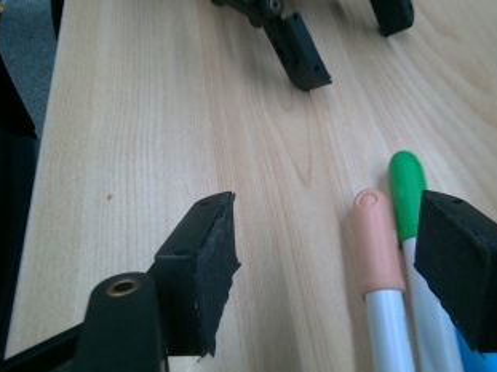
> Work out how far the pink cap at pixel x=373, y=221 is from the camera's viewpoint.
I'd estimate 15.0cm.
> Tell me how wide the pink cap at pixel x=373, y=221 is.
My estimate is 1.6cm.
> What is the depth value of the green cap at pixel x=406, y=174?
16.3cm, roughly.
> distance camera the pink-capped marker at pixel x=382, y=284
Approximately 13.7cm.
